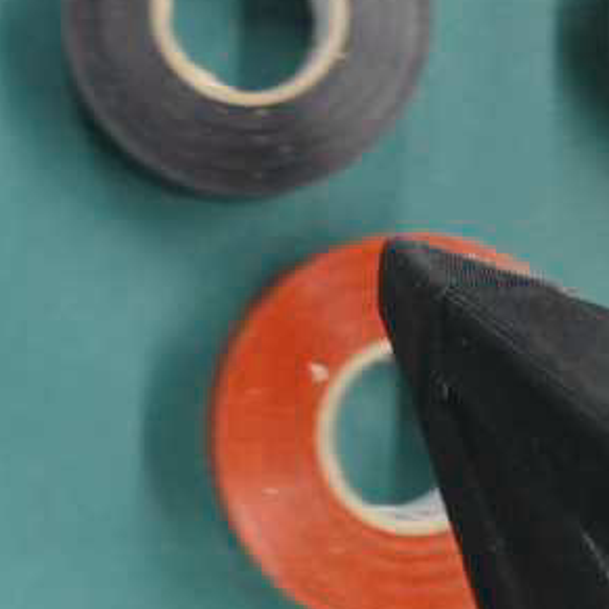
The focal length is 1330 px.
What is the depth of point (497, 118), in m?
0.27
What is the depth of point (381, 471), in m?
0.26
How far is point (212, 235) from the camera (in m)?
0.26
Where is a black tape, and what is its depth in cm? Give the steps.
Position in the image: (214, 147)
Opposite edges: (63, 12), (427, 12)
Size in the image = 427 − 63 = 364 px
True size ≈ 6.8 cm
Distance from the camera = focal length × true size ÷ size in the image = 1330 × 6.8 ÷ 364 = 24.8 cm
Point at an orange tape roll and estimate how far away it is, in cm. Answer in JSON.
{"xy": [377, 570], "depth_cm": 24.2}
